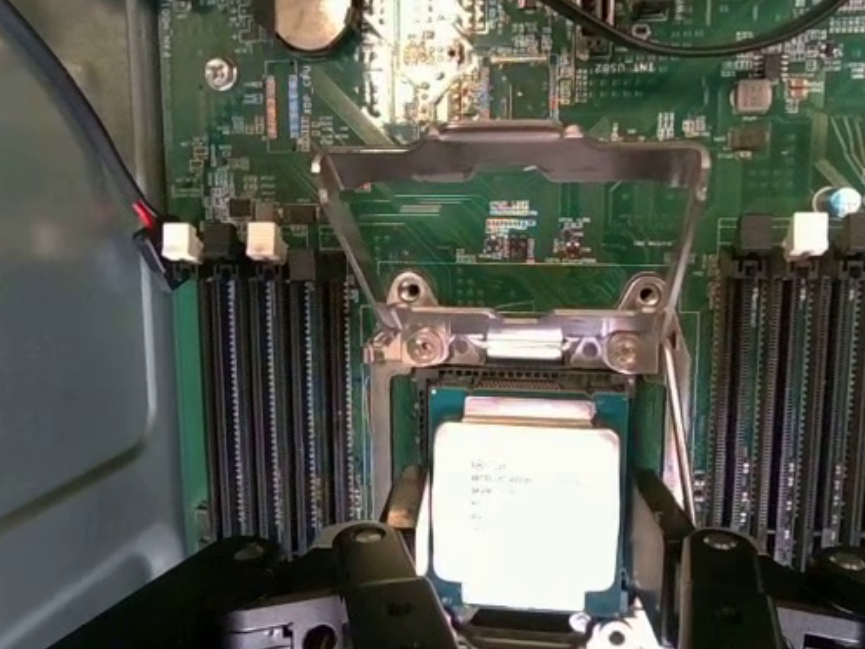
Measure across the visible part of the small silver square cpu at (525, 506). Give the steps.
True size ≈ 4.0 cm
Edges: (520, 609), (530, 427)
Size in the image = √((530 − 520)² + (609 − 427)²) = 182 px
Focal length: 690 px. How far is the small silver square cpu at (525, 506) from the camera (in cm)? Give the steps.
Distance = focal length × true size / size in the image = 690 × 4.0 / 182 = 15.2 cm
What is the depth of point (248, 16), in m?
0.163
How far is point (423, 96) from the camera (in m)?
0.160
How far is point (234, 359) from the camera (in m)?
0.170
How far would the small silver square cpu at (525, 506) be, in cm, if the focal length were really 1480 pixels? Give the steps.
Distance = focal length × true size / size in the image = 1480 × 4.0 / 182 = 32.5 cm
